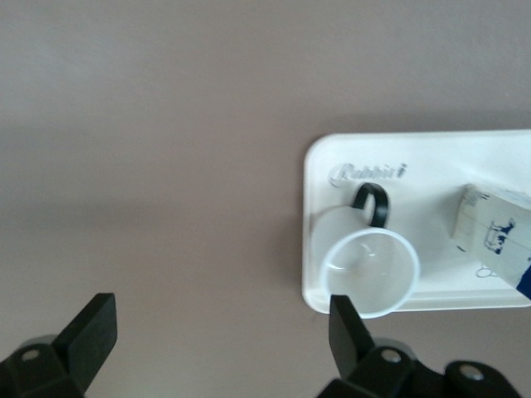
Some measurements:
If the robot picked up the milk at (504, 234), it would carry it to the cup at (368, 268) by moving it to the left in the frame.
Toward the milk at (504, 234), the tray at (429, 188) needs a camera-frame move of 39 millimetres to the right, 43 millimetres down and 67 millimetres back.
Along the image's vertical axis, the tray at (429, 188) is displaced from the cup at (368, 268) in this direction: up.
